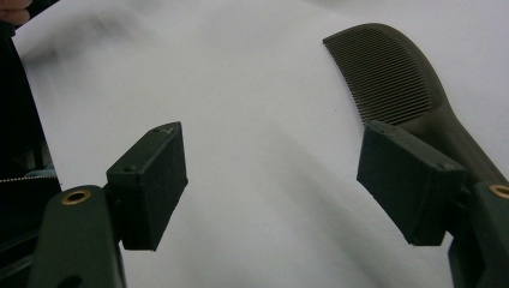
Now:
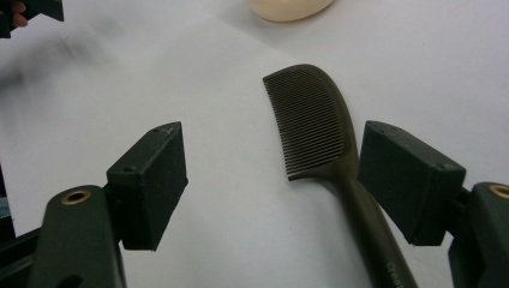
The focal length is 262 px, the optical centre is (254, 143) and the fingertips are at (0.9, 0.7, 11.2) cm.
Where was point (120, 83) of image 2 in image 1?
[160, 53]
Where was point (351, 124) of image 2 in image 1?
[437, 79]
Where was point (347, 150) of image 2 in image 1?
[438, 104]
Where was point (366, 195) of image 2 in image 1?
[472, 148]
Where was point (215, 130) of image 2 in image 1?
[274, 92]
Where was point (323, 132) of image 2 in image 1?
[404, 88]
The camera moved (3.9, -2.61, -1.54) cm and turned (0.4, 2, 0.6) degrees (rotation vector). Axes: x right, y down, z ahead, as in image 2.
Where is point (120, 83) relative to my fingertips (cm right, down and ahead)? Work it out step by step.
Same point in image 1: (160, 53)
Lens distortion: small
With the camera's turn undone = (160, 53) rotated by (-0.4, -2, -0.6) degrees = (149, 55)
Disparity in x = 149 - 120 = 29 px
Pixels from centre = 149 - 254 = -105 px
Depth = (focal length * move right - pixels from centre * move ahead) / disparity = (262 * 3.9 - (-105) * (-1.54)) / 29 = (1021.8 - 161.7) / 29 = 860.1 / 29 = 29.7 cm
Right of the camera = (x - centre x) * depth / focal length = (120 - 254) * 29.7 / 262 = -15.2 cm
Down from the camera = (y - centre y) * depth / focal length = (83 - 143) * 29.7 / 262 = -6.8 cm
Offset = (right, down, depth) - fingertips = (-15.2, -6.8, 29.7) - (0.9, 0.7, 11.2) = (-16.1, -7.5, 18.5) cm
Between the fingers? no
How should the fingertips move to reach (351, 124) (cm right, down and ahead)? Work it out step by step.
Same point in image 1: (437, 79)
Lens distortion: small
With the camera's turn undone = (437, 79) rotated by (-0.4, -2, -0.6) degrees = (423, 81)
Disparity in x = 423 - 351 = 72 px
Pixels from centre = 423 - 254 = 169 px
Depth = (focal length * move right - pixels from centre * move ahead) / disparity = (262 * 3.9 - 169 * (-1.54)) / 72 = (1021.8 - (-260.26)) / 72 = 1282.06 / 72 = 17.8 cm
Right of the camera = (x - centre x) * depth / focal length = (351 - 254) * 17.8 / 262 = 6.6 cm
Down from the camera = (y - centre y) * depth / focal length = (124 - 143) * 17.8 / 262 = -1.3 cm
Offset = (right, down, depth) - fingertips = (6.6, -1.3, 17.8) - (0.9, 0.7, 11.2) = (5.7, -2.0, 6.6) cm
Between the fingers? no
